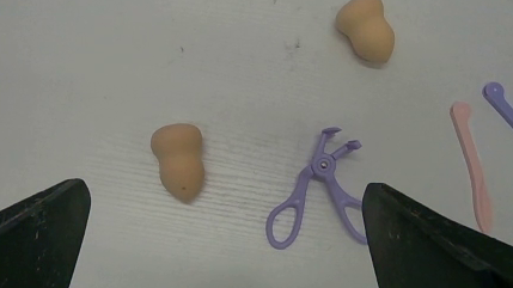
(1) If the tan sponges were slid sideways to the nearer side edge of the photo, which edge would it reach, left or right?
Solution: Left.
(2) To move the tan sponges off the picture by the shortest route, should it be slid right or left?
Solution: Left.
